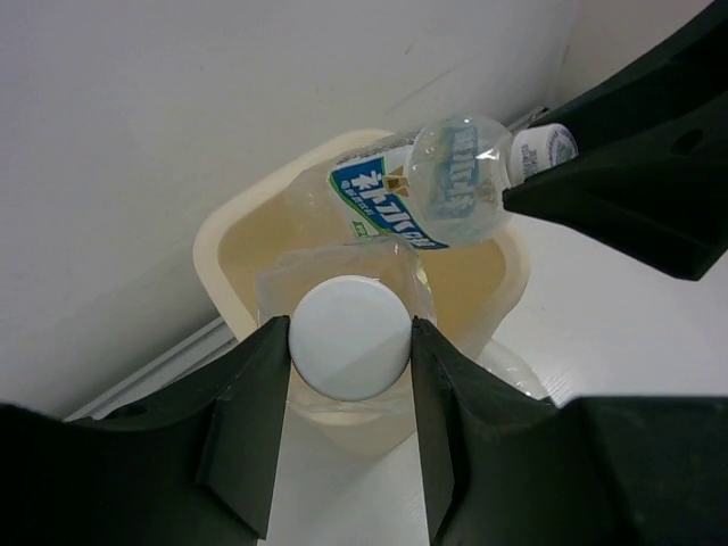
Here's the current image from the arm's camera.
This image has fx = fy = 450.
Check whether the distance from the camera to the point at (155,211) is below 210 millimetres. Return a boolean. false
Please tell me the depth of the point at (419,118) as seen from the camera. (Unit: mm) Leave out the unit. 637
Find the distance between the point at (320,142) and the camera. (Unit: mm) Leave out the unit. 547
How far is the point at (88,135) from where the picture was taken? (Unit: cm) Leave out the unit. 37.3
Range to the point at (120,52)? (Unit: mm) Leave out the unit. 347
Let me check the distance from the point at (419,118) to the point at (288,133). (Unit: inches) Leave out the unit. 8.6
